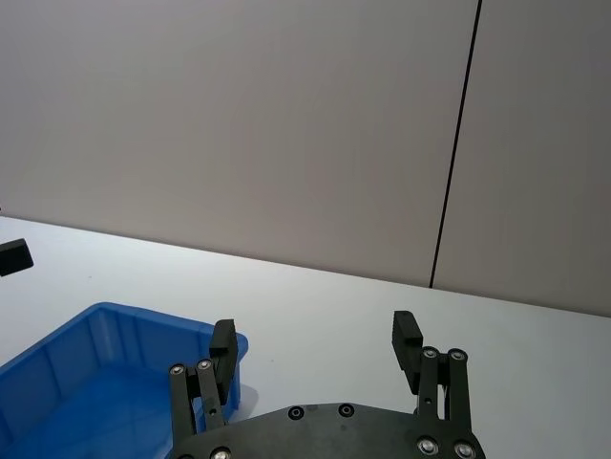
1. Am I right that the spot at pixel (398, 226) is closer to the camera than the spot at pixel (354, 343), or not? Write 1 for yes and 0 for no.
0
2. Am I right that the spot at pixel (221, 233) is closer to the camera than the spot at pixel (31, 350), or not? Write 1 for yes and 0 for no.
0
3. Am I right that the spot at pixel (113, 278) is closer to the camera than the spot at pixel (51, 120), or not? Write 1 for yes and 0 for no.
1
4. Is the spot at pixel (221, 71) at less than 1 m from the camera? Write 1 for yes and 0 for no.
1
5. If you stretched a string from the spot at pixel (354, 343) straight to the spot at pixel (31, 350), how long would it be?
about 0.329 m
